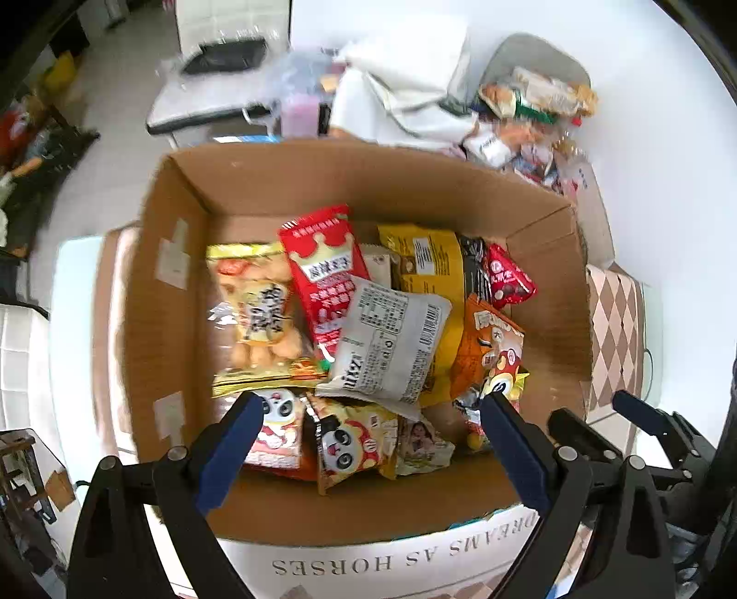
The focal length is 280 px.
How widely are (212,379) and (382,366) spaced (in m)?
0.15

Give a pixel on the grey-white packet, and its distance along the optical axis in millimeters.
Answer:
(392,346), 197 millimeters

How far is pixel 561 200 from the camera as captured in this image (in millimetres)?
194

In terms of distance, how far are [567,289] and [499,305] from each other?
0.242ft

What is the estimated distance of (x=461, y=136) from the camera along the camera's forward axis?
62.2 cm

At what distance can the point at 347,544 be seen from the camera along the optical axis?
0.12 m

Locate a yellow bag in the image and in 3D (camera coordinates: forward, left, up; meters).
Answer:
(428, 262), at (0.231, -0.046, 0.041)

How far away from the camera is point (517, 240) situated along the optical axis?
270 millimetres

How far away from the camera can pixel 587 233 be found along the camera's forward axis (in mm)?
655

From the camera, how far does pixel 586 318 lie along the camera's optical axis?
0.623 feet

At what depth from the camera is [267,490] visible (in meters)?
0.18

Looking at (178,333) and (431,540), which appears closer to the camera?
(178,333)

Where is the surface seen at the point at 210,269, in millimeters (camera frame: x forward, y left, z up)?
(216, 140, 37)

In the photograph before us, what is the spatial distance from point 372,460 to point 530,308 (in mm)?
208

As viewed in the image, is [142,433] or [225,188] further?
[225,188]

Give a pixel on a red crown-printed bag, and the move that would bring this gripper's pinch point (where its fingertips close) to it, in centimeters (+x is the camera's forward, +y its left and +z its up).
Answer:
[322,272], offset (8.2, 3.8, 6.5)

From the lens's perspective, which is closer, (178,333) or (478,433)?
(178,333)

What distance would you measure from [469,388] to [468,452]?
0.11 metres

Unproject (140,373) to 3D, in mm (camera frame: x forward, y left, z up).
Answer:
(127, 142, -37)

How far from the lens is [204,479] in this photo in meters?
0.06
